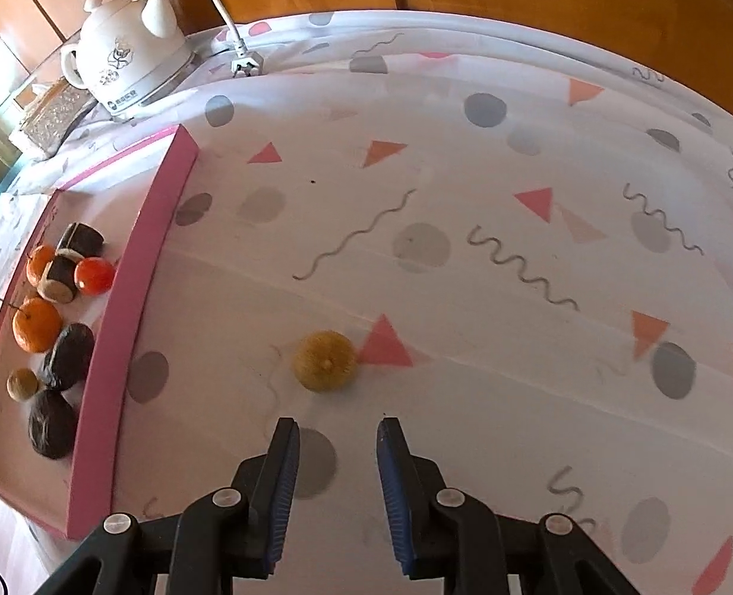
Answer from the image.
[request] Quick one: depth of the small yellow fruit seen at <325, 360>? Tell me briefly.
[reply] Roughly 5.8 in from the viewpoint.
[request] Quick one: the patterned cloth seen at <523, 213> or the spot at <402, 94>, which is farther out from the camera? Answer in a sentence.
[reply] The spot at <402, 94> is more distant.
[request] Can you estimate how far the spot at <180, 161> is from the small yellow fruit seen at <325, 360>? Answer in a sentence.
[reply] It's about 8.0 in.
[request] From the camera's point of view, which is nearer: the spot at <185, 289> or the spot at <189, 409>? Tell me briefly.
[reply] The spot at <189, 409>, by the look of it.
[request] Give me the depth of the spot at <360, 187>. Answer in a sentence.
[reply] It's roughly 8.5 in from the lens.
[request] Give me the range from the camera to the spot at <83, 341>. Tell me briefly.
[reply] Approximately 6.6 in.
